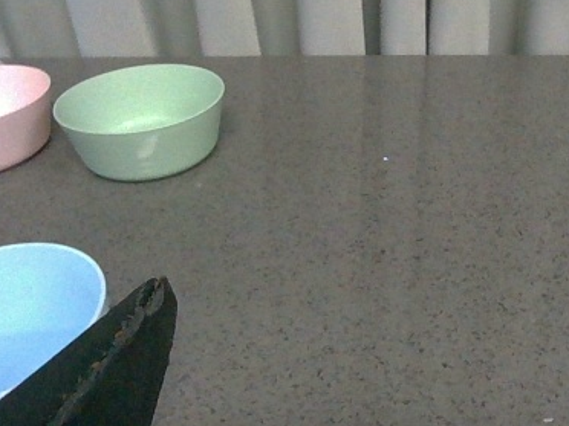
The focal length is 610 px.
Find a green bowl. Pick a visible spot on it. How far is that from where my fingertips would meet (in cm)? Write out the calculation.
Where the fingertips would meet: pixel (401, 290), depth: about 10.0 cm
Green bowl: pixel (172, 130), depth: about 39.8 cm
Forward = object depth - fingertip depth = 39.8 - 10.0 = 29.8 cm
Right of the fingertips: about -12.7 cm
Down from the fingertips: about -3.8 cm
Straight-line distance = sqrt(forward^2 + right^2 + down^2) = sqrt(29.8^2 + (-12.7)^2 + (-3.8)^2) = 32.6 cm
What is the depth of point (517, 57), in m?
0.620
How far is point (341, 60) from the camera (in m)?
0.617
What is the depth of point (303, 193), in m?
0.408
